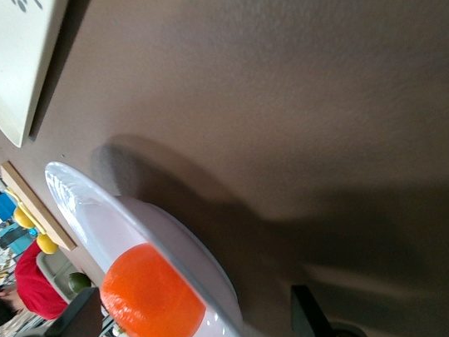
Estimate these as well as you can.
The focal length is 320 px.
Q1. What left/right and up/down correction puts the orange seen at (148, 299) dead ahead of the jaws? Answer in a sentence.
A1. Move 3.2 cm left and 2.2 cm down.

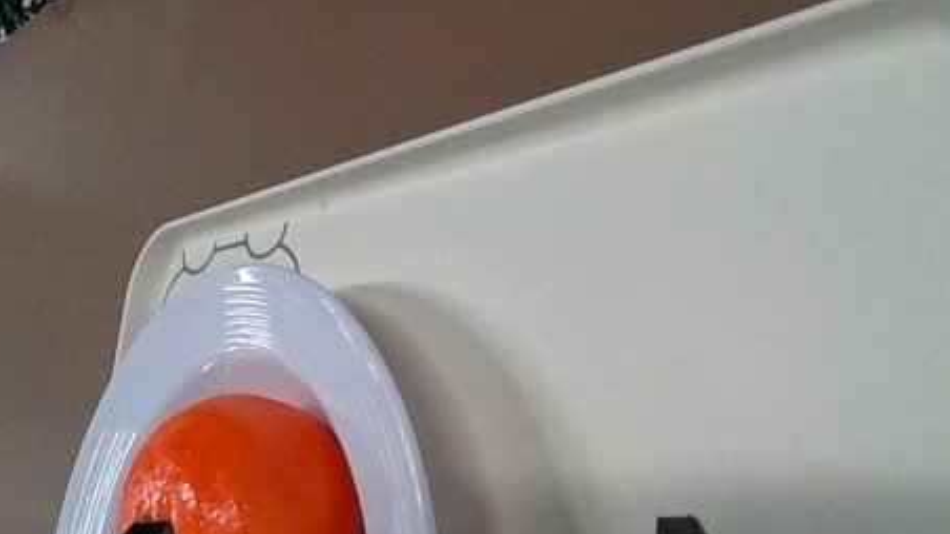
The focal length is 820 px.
Q2. What left/right and up/down correction puts the plate seen at (261, 331) dead ahead of the jaws? Answer in a sentence.
A2. Move 5.8 cm left and 1.6 cm up.

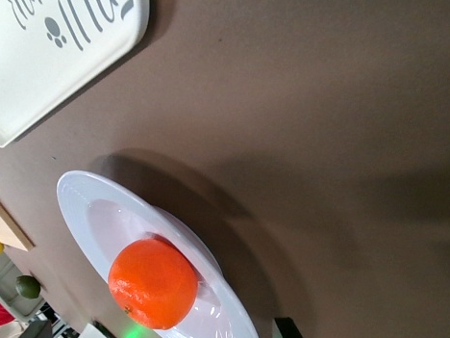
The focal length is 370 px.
Q3. What left/right and up/down correction puts the plate seen at (106, 216) dead ahead of the jaws? Answer in a sentence.
A3. Move 6.1 cm left and 1.6 cm up.

